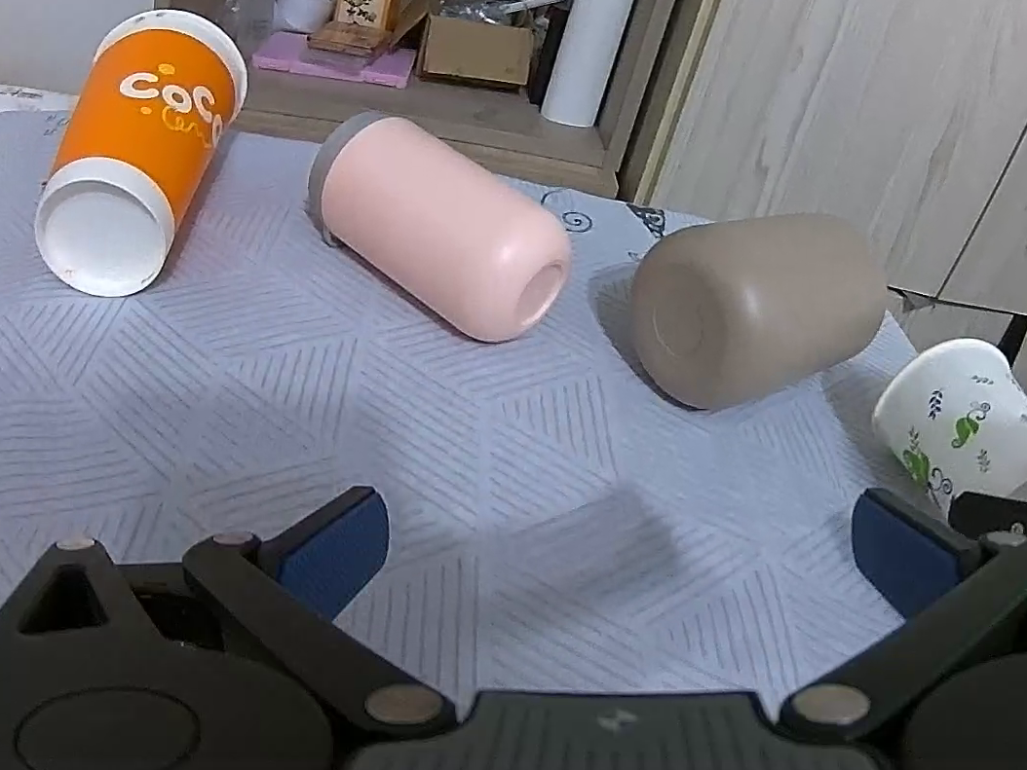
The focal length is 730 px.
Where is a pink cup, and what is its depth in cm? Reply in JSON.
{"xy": [441, 225], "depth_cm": 26.9}
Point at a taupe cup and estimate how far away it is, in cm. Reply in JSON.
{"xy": [754, 301], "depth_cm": 26.2}
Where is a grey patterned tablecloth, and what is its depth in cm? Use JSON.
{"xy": [115, 423], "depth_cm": 19.8}
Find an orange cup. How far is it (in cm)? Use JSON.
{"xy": [138, 154], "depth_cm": 22.7}
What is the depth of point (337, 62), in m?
0.663
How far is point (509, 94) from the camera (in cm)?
75.0
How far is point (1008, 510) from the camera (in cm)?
19.6
